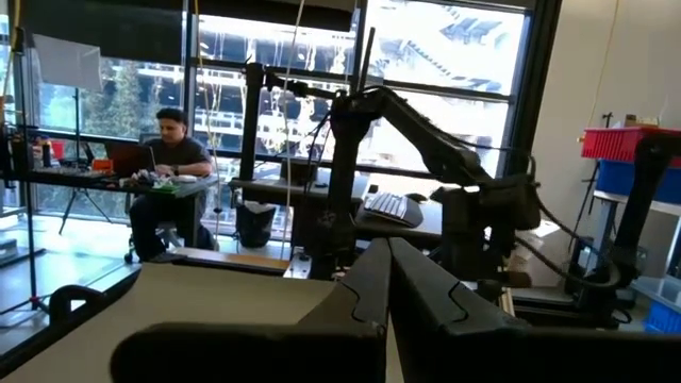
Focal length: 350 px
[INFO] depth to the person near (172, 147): 241 centimeters
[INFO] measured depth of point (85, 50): 259 centimeters
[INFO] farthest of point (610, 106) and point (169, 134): point (610, 106)
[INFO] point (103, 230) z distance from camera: 317 centimeters
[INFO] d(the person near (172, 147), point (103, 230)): 144 centimeters
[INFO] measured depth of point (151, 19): 295 centimeters
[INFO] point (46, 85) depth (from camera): 293 centimeters
